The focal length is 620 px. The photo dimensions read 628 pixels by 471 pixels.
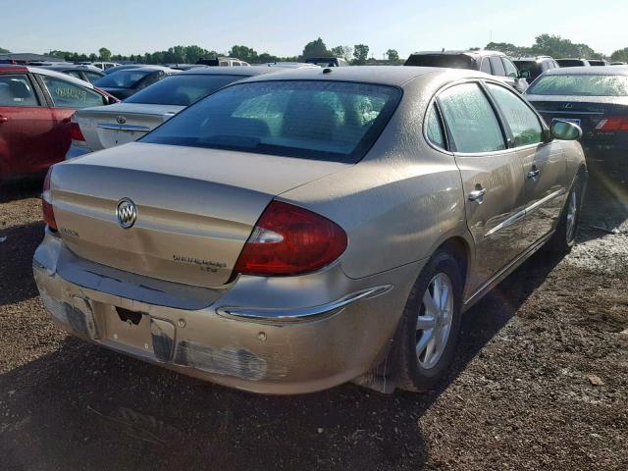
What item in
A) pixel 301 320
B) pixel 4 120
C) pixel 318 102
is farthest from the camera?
pixel 4 120

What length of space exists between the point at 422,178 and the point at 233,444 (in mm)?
1426

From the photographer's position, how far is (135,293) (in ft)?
8.02

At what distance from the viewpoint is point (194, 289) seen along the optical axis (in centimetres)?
237

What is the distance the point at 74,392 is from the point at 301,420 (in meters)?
1.13

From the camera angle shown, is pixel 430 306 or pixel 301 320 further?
pixel 430 306

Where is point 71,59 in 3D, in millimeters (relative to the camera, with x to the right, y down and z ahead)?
(-14978, -10863, 37969)

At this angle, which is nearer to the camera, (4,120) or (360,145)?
(360,145)

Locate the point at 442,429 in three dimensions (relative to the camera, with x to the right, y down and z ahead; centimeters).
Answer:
(58, 87, 277)

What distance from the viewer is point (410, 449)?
2.61 metres

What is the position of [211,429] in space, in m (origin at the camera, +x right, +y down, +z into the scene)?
(-0.45, 0.86, 2.72)

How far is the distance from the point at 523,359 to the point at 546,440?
78 centimetres

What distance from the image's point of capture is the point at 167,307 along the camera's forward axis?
92.6 inches

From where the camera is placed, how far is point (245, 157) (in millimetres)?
2730

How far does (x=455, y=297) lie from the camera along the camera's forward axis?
3.17 metres

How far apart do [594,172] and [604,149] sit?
0.86m

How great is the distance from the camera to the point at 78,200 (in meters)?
2.66

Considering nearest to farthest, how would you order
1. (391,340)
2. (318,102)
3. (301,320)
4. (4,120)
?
(301,320)
(391,340)
(318,102)
(4,120)

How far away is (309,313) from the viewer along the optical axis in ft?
7.27

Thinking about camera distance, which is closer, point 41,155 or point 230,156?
point 230,156

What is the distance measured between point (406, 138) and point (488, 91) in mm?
1251

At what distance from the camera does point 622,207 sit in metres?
7.26

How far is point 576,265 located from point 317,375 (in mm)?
3476
